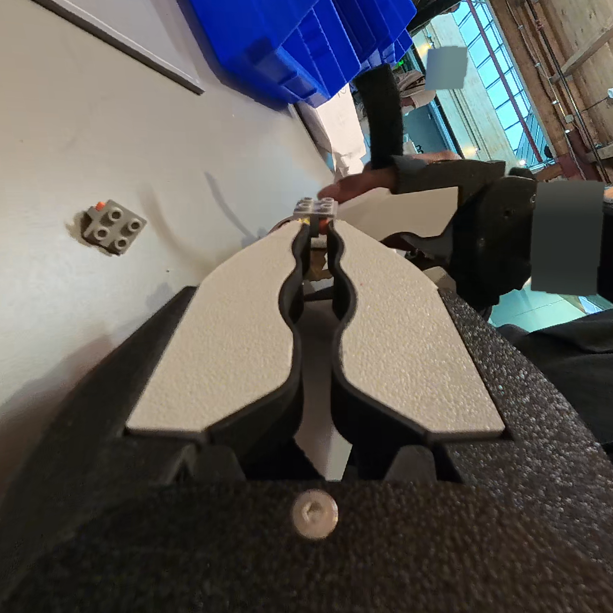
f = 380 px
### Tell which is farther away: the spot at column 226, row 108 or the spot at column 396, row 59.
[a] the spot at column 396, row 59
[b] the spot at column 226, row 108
[a] the spot at column 396, row 59

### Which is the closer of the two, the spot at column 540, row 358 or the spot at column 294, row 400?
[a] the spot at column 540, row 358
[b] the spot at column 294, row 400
[b] the spot at column 294, row 400

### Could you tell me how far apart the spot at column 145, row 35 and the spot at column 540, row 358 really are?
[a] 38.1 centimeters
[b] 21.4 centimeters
[a] 38.1 centimeters

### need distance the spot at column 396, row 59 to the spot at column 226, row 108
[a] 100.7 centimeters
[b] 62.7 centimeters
[b] 62.7 centimeters

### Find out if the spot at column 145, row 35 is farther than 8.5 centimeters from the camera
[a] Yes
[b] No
[a] Yes

